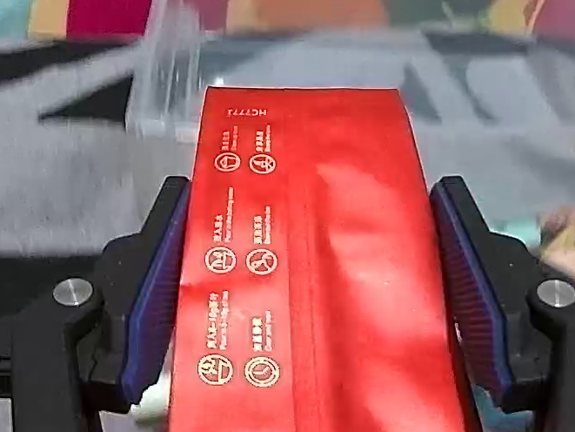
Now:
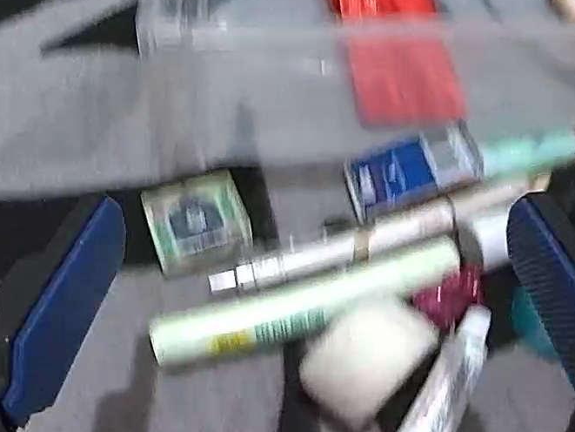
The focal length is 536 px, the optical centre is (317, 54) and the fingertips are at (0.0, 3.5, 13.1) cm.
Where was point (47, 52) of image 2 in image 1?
[43, 119]
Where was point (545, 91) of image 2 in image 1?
[514, 177]
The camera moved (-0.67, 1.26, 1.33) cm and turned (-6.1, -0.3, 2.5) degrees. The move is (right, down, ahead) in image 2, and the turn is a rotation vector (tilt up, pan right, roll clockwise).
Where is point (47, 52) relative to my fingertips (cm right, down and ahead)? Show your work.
Same point in image 1: (43, 119)
Lens distortion: too large to triangulate
Depth by eye ≈ 23.0 cm
Right of the camera ≈ -12.8 cm
Down from the camera ≈ -0.1 cm
Offset = (right, down, depth) - fingertips = (-12.8, -0.1, 23.0) - (0.0, 3.5, 13.1) = (-12.8, -3.6, 9.9) cm
Would closing now pinch that exact spot? no
